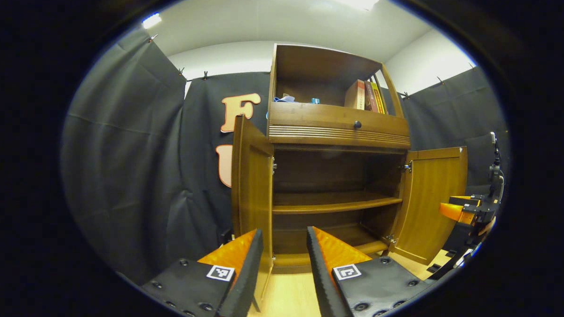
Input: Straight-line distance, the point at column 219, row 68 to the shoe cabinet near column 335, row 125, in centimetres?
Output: 150.0
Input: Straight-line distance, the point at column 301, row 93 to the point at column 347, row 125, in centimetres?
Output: 53.4
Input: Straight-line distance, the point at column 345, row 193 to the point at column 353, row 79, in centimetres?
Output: 78.4
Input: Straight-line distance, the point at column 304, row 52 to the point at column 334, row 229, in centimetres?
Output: 113.7
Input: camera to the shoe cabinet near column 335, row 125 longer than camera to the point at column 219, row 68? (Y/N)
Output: N.
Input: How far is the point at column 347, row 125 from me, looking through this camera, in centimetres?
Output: 44.6
